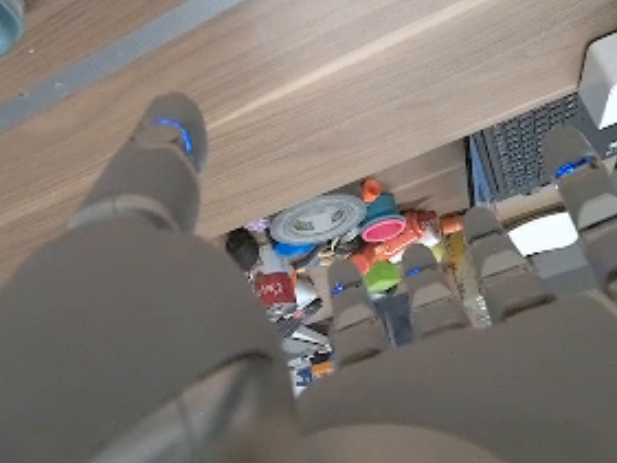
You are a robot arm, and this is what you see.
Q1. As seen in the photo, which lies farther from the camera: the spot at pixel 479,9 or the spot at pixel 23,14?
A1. The spot at pixel 479,9 is deeper.

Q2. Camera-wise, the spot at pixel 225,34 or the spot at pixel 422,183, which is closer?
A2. The spot at pixel 225,34, it seems.

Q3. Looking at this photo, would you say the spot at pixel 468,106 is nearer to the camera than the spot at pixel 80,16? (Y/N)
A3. N

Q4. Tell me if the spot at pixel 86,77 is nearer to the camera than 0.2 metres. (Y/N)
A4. N

